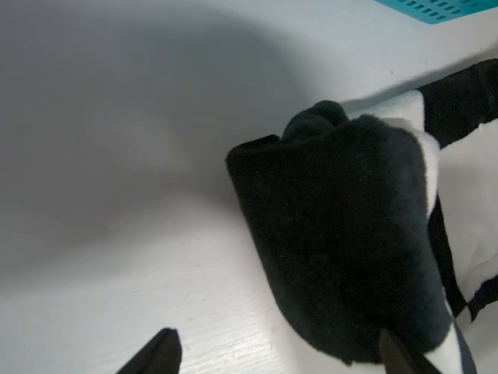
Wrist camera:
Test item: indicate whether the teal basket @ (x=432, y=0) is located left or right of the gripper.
right
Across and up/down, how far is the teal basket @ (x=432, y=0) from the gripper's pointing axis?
12.5 cm to the right and 13.2 cm up
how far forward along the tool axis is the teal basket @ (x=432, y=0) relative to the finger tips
19.1 cm
